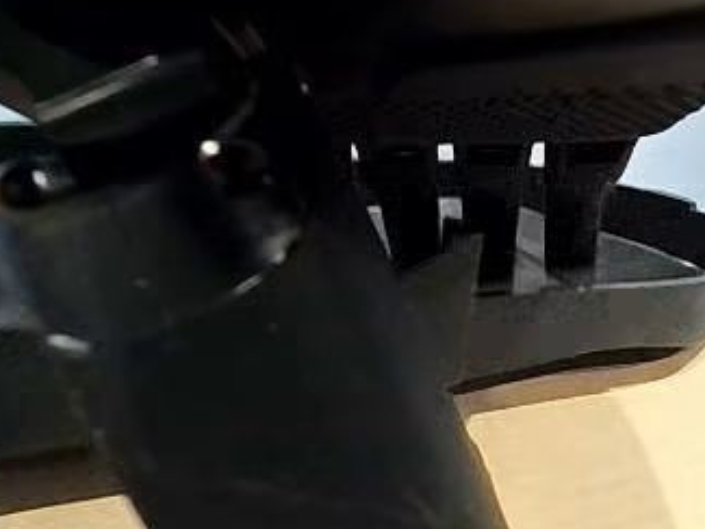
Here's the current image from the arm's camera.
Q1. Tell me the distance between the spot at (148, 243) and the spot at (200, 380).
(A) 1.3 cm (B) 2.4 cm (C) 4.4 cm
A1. A

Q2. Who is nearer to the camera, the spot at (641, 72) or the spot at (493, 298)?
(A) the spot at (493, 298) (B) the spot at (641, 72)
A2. B

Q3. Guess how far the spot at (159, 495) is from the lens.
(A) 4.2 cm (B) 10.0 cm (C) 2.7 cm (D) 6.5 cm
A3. D

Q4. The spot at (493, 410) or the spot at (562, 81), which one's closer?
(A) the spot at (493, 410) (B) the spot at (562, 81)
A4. B

